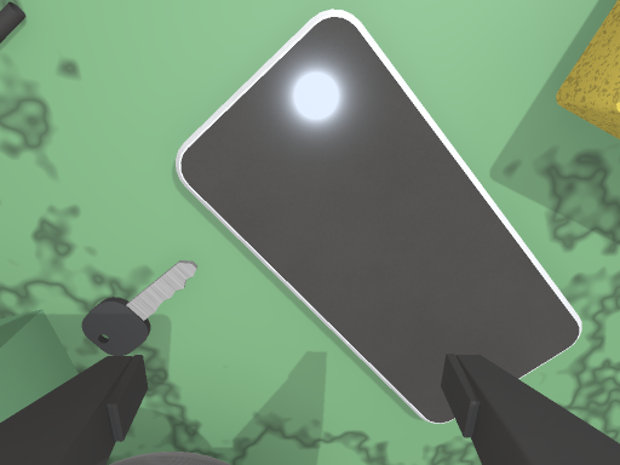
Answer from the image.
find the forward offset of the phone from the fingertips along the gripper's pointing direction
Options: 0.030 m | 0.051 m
0.051 m
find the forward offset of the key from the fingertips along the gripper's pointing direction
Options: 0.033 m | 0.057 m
0.057 m
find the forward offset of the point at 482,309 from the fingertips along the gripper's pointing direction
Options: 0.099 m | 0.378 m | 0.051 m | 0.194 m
0.051 m
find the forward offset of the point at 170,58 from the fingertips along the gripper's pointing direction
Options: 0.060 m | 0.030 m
0.060 m
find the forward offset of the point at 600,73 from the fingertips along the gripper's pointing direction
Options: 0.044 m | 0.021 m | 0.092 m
0.044 m
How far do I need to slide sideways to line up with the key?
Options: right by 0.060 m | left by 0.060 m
left by 0.060 m
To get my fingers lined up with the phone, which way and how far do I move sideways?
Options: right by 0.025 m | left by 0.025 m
right by 0.025 m
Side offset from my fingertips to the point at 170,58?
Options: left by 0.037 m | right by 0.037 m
left by 0.037 m
